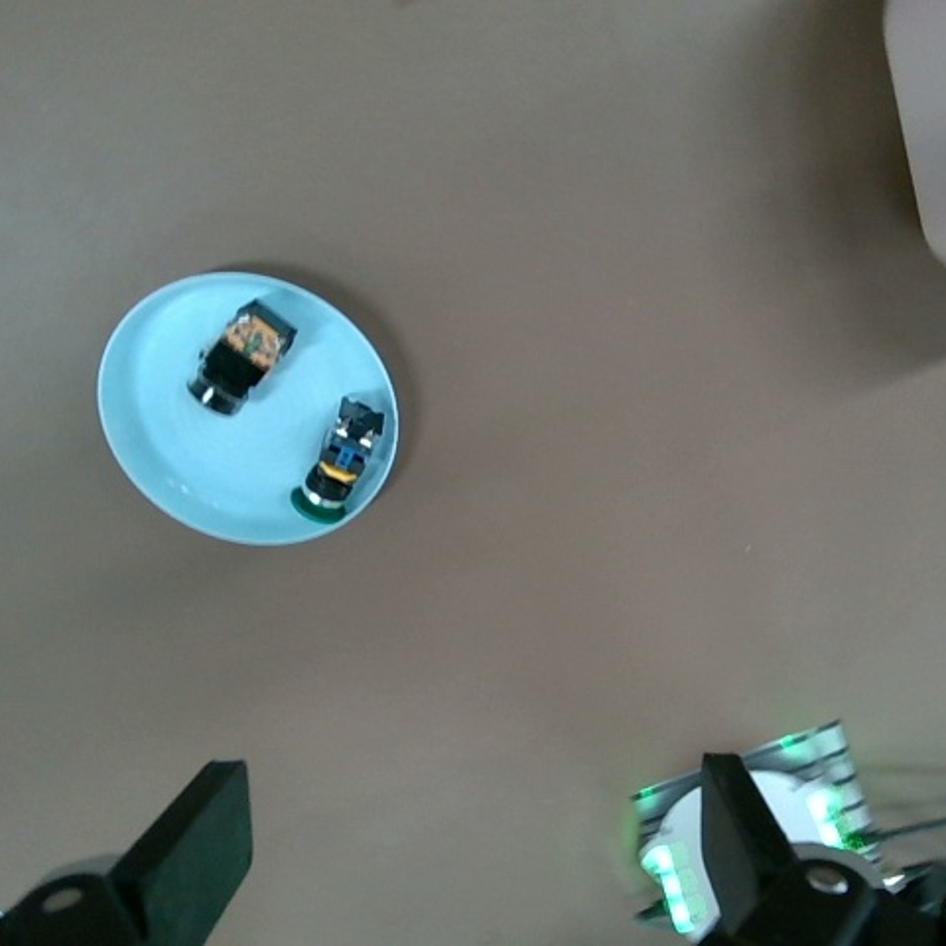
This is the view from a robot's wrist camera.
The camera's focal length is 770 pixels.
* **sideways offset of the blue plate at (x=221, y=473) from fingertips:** Left: 20 cm.
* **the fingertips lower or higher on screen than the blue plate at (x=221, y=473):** Lower.
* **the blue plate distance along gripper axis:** 36 cm.
